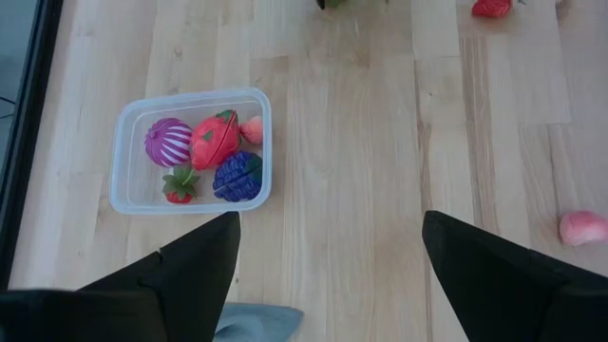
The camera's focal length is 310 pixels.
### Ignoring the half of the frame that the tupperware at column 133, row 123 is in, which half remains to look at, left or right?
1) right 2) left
1

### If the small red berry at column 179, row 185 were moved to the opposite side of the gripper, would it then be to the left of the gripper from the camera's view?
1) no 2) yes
1

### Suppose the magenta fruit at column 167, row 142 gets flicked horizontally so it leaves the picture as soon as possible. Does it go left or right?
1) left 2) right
1

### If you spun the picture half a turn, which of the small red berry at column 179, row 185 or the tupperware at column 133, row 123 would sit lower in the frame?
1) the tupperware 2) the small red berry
1

